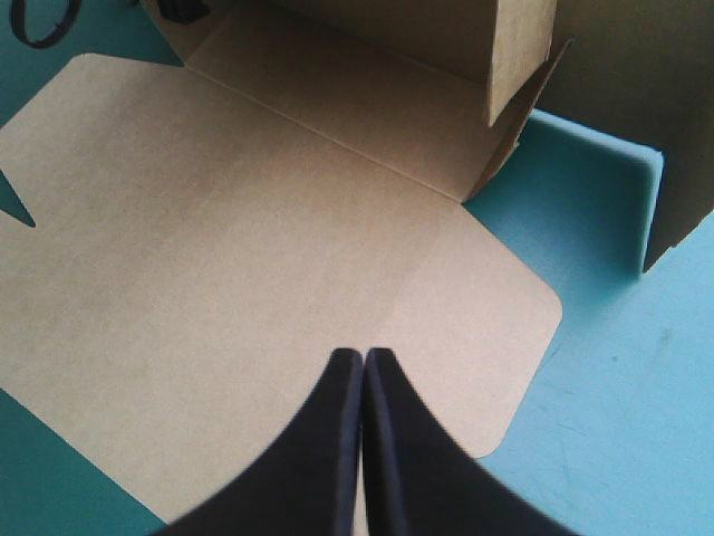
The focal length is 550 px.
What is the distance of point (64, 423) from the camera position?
0.371 metres

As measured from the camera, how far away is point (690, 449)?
33.6 centimetres

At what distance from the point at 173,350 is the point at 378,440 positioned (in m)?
0.333

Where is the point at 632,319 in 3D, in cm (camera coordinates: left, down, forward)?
(-18.4, 5.2, 37.1)

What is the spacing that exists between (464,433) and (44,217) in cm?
35.7

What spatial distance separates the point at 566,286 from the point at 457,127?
0.151 metres

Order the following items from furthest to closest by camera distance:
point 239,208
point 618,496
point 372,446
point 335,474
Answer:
1. point 239,208
2. point 618,496
3. point 372,446
4. point 335,474

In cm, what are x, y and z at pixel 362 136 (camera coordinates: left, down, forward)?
(-0.5, -8.6, 44.8)

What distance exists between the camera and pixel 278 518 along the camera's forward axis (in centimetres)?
6.1

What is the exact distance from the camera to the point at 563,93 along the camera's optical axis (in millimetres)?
401

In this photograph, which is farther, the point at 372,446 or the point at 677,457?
the point at 677,457

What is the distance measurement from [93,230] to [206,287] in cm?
10.8

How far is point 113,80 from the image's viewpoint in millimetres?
493

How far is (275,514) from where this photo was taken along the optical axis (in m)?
0.062

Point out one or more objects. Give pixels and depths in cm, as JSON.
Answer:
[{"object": "cover", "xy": [491, 318], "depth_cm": 37.8}, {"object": "flat panel", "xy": [224, 223], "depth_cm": 42.5}]

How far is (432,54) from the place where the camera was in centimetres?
45.3

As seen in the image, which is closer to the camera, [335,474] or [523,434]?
[335,474]

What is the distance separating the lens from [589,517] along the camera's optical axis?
32.6cm
